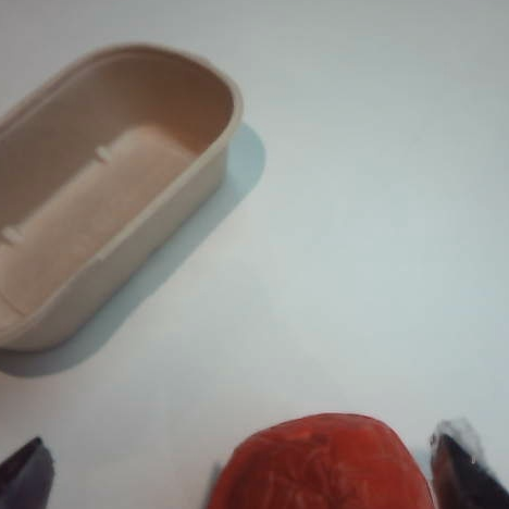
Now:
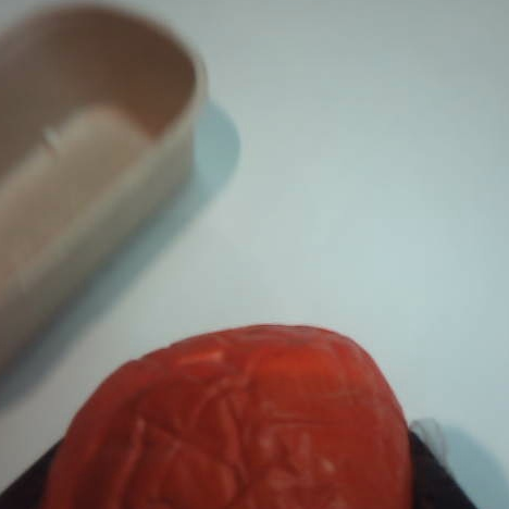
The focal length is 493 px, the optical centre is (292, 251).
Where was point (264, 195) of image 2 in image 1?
[287, 196]
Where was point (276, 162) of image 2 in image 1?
[296, 170]
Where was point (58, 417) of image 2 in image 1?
[122, 377]
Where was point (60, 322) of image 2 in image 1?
[119, 302]
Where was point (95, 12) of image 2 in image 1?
[146, 47]
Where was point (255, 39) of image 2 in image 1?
[273, 69]
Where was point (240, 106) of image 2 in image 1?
[263, 124]
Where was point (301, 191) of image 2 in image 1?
[318, 193]
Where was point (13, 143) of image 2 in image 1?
[73, 156]
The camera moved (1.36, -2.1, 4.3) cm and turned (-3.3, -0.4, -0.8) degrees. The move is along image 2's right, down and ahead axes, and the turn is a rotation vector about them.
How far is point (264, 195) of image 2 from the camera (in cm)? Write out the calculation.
Same point in image 1: (287, 196)
Lens distortion: small
With the camera's turn undone = (287, 196) rotated by (3.3, 0.4, 0.8) degrees = (291, 167)
Shift in y = 167 - 195 = -28 px
Pixels from centre = 167 - 251 = -84 px
Depth = (focal length * move down - pixels from centre * move ahead) / shift = (493 * (-2.1) - (-84) * 4.3) / (-28) = (-1035.3 - (-361.2)) / (-28) = -674.1 / (-28) = 24.1 cm
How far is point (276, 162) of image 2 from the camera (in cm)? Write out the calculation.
Same point in image 1: (296, 170)
Lens distortion: small
With the camera's turn undone = (296, 170) rotated by (3.3, 0.4, 0.8) degrees = (301, 141)
Shift in x = 301 - 276 = 25 px
Pixels from centre = 301 - 292 = 9 px
Depth = (focal length * move right - pixels from centre * move ahead) / shift = (493 * 1.36 - 9 * 4.3) / 25 = (670.48 - 38.7) / 25 = 631.78 / 25 = 25.3 cm
